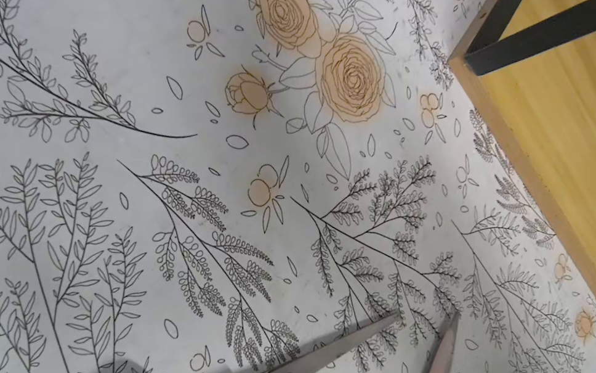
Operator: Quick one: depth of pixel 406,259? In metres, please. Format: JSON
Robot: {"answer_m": 0.213}
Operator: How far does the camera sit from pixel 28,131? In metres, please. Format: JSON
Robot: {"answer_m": 0.128}
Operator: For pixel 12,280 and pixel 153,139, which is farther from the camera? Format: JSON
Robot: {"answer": "pixel 153,139"}
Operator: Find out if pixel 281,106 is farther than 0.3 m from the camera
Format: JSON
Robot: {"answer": false}
